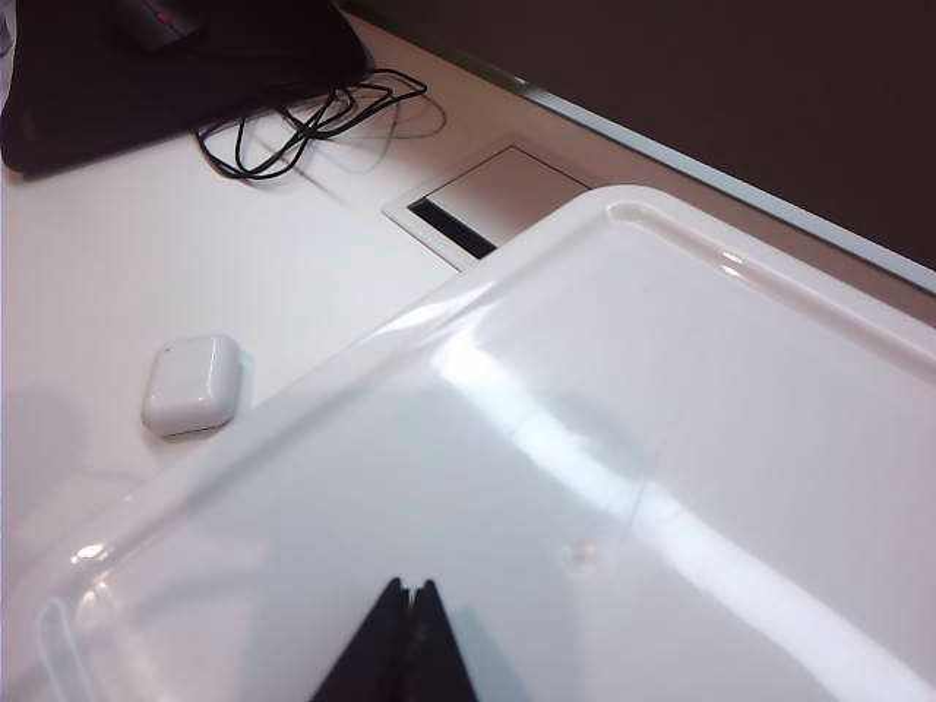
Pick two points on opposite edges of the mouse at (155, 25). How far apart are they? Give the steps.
Physical size ~ 7.9 cm
Opposite edges: (117, 25), (204, 25)
Apparent size = 204 - 117 = 87 px
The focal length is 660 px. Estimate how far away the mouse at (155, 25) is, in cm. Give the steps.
Depth = focal length * physical size / apparent size = 660 * 7.9 / 87 = 59.9 cm
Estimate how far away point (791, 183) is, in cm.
36.5
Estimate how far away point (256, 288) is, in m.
0.399
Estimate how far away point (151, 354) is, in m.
0.373
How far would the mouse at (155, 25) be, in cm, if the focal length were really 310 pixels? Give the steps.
Depth = focal length * physical size / apparent size = 310 * 7.9 / 87 = 28.1 cm
